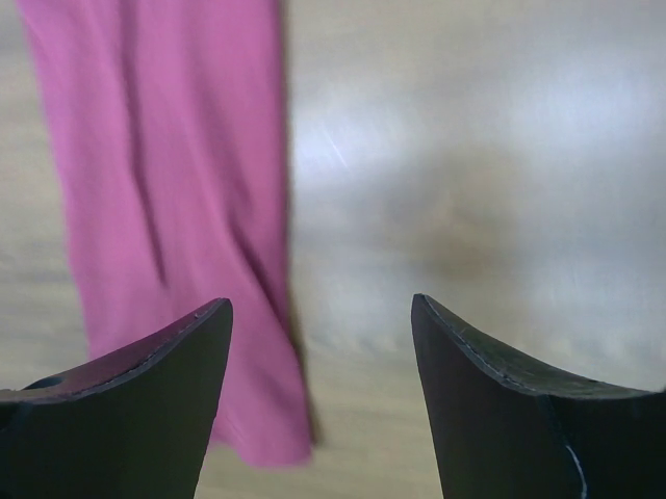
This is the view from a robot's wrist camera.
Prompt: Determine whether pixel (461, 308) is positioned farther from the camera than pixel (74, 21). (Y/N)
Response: N

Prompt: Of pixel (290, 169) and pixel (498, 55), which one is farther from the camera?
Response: pixel (290, 169)

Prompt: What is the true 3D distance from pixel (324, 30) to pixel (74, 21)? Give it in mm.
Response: ~166 millimeters

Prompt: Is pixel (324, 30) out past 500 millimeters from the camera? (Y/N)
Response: N

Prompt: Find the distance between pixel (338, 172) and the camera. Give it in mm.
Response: ~215 millimeters

